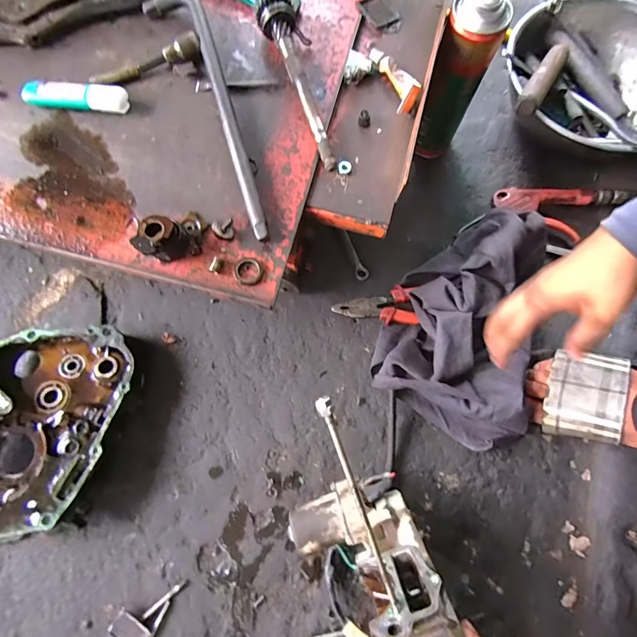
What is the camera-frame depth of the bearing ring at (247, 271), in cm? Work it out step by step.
Edge pixels: (233, 271), (264, 271)
True size across the view ≈ 2.9 cm
Apparent size = 264 − 233 = 31 px
Focal length ≈ 370 px
Depth = focal length × true size / apparent size = 370 × 2.9 / 31 = 34.6 cm
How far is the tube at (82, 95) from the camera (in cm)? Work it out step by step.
Edge pixels: (20, 91), (129, 101)
True size across the view ≈ 11.3 cm
Apparent size = √((129 − 20)² + (101 − 91)²) = 109 px
Depth = focal length × true size / apparent size = 370 × 11.3 / 109 = 38.4 cm
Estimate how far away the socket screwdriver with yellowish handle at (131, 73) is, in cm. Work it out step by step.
Edge pixels: (90, 83), (195, 32)
True size across the view ≈ 12.4 cm
Apparent size = √((195 − 90)² + (83 − 32)²) = 117 px
Depth = focal length × true size / apparent size = 370 × 12.4 / 117 = 39.2 cm
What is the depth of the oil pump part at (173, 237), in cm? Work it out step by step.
Edge pixels: (129, 241), (203, 235)
True size across the view ≈ 6.9 cm
Apparent size = √((203 − 129)² + (241 − 235)²) = 74 px
Depth = focal length × true size / apparent size = 370 × 6.9 / 74 = 34.5 cm
